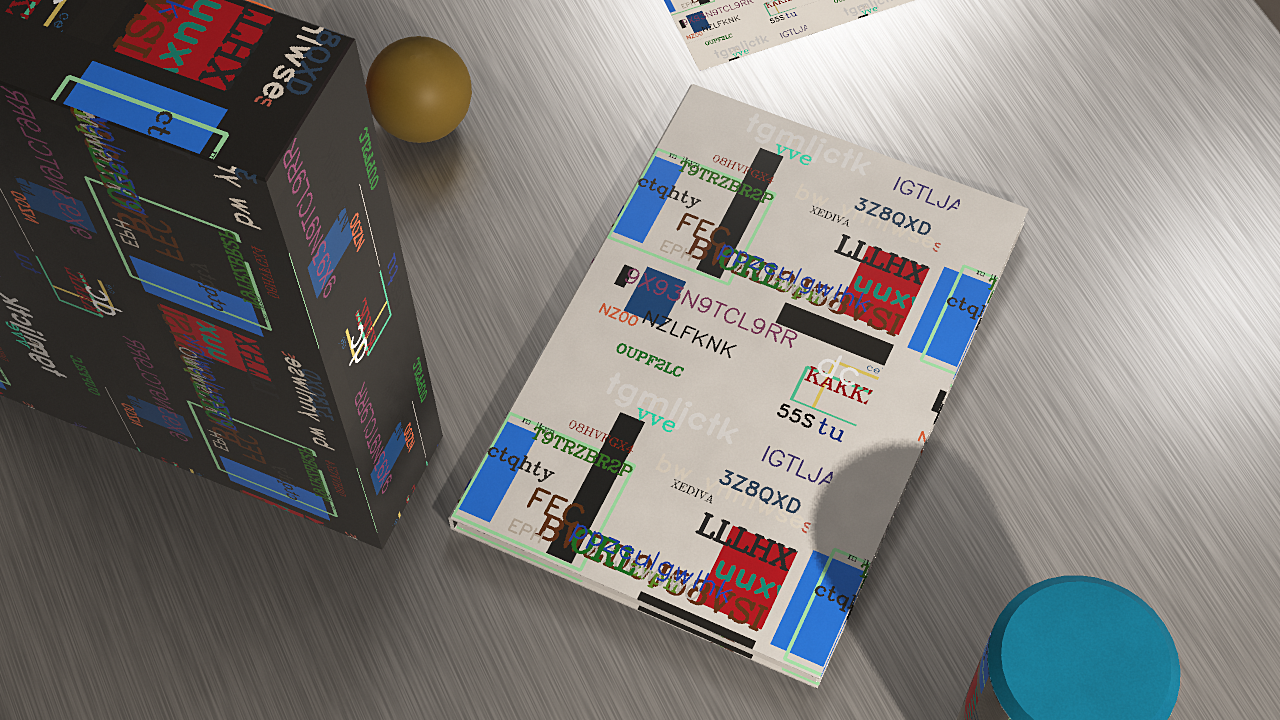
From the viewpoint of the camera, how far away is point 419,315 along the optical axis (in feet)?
2.95

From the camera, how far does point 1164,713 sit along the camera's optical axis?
2.238ft

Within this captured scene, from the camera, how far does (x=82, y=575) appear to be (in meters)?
0.84

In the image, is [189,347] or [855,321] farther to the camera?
[855,321]

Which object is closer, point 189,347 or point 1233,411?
point 189,347

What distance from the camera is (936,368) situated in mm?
868

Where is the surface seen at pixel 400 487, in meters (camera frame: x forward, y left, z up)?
(0.836, 0.100, -0.053)

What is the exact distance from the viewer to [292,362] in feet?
2.33

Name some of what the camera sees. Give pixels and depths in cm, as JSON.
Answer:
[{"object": "ball", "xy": [418, 89], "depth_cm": 90.3}]

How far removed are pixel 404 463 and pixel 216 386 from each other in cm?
9.9

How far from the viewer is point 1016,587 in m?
0.83

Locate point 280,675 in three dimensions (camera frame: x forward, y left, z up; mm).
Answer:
(818, 146, -129)

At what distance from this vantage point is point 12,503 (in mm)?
856

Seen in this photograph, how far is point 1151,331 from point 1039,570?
12.9 cm

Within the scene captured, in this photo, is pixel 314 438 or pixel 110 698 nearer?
pixel 314 438

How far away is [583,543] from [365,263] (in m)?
0.18

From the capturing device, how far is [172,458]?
856 millimetres

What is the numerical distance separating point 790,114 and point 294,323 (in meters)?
0.34
